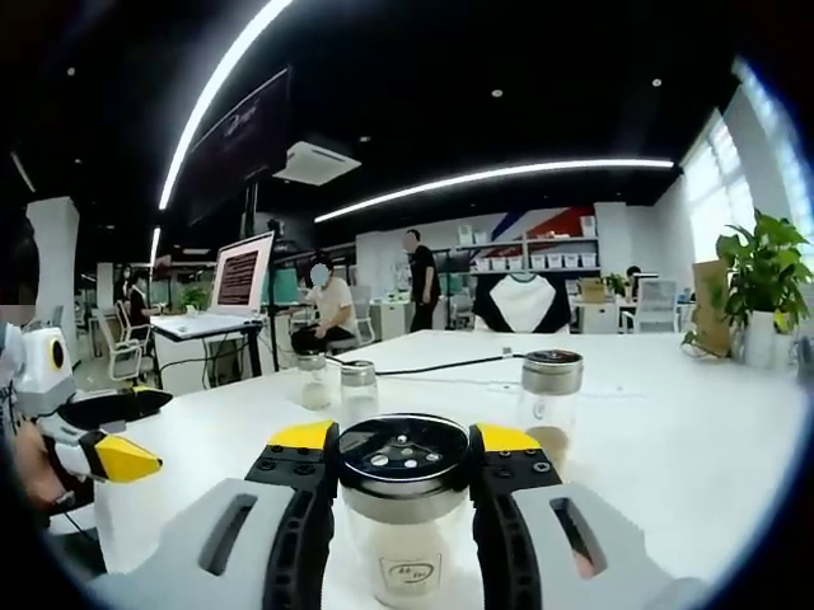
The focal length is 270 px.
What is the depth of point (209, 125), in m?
1.638
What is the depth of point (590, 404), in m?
0.315
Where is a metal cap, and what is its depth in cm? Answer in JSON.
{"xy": [360, 371], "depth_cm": 31.3}
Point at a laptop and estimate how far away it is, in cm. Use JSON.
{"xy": [242, 270], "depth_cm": 69.4}
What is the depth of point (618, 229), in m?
3.398
